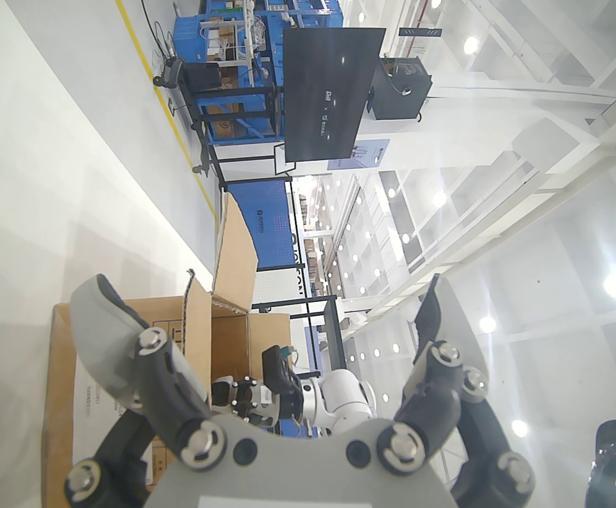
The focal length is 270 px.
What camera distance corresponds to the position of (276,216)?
3765 mm

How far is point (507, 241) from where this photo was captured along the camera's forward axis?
4475 millimetres

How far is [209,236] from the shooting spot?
323.3cm

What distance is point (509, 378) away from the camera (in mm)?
4125

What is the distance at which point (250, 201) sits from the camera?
149.47 inches

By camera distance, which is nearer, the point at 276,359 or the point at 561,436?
the point at 276,359

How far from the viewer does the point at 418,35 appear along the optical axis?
7.953 feet

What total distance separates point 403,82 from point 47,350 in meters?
3.522

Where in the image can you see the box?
[229, 312]

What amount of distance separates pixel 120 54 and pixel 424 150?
3.430 metres

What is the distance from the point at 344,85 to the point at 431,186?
3112 millimetres

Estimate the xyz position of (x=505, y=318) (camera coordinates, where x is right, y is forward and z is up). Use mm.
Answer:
(3283, 4311, -1064)

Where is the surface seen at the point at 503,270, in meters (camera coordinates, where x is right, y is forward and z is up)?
(3.315, 4.452, -0.279)

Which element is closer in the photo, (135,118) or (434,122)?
(135,118)

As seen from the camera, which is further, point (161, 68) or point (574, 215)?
point (574, 215)

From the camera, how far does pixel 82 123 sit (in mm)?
313

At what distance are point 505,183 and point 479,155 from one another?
0.806 m

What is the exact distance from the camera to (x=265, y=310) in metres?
1.239
